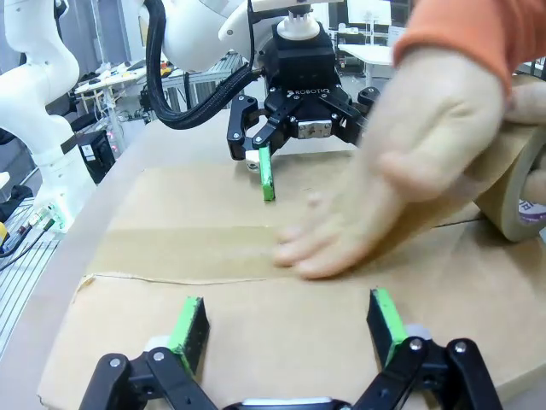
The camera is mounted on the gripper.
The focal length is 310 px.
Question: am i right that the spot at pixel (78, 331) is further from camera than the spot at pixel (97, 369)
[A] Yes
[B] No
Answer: [A]

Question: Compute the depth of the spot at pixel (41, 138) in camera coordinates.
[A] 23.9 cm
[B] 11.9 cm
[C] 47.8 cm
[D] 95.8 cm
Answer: [C]

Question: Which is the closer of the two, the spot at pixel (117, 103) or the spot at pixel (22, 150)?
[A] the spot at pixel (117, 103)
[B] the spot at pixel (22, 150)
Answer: [A]

